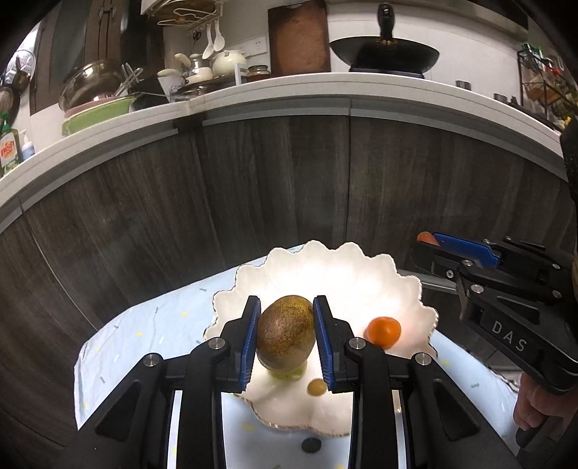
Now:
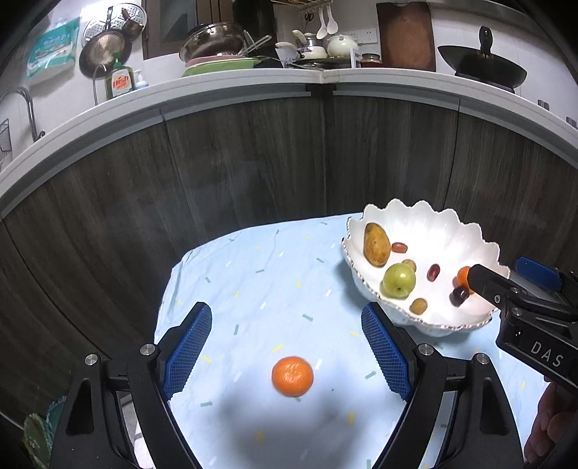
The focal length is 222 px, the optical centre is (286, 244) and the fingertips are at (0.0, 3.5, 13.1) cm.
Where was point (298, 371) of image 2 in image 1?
out of view
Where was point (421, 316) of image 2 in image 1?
[320, 398]
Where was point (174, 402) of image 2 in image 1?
out of view
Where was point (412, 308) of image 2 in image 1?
[309, 389]
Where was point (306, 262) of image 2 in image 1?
[187, 346]
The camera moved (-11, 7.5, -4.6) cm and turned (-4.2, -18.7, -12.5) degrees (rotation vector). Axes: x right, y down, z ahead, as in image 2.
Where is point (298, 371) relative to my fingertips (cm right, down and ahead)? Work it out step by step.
In image 1: out of view, so can't triangulate
Depth ≈ 19.8 cm
Right of the camera ≈ 1.2 cm
Down from the camera ≈ 12.8 cm
From the fingertips = (right, down, depth) - fingertips = (1.2, 12.8, 19.8) - (0.0, 3.5, 13.1) = (1.2, 9.3, 6.7) cm
Would closing now pinch that exact spot? no
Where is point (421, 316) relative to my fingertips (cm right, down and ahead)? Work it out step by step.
In image 1: (320, 398)
Lens distortion: too large to triangulate
Depth ≈ 25.2 cm
Right of the camera ≈ 18.5 cm
Down from the camera ≈ 9.9 cm
From the fingertips = (right, down, depth) - fingertips = (18.5, 9.9, 25.2) - (0.0, 3.5, 13.1) = (18.5, 6.4, 12.1) cm
Would closing now pinch that exact spot? no
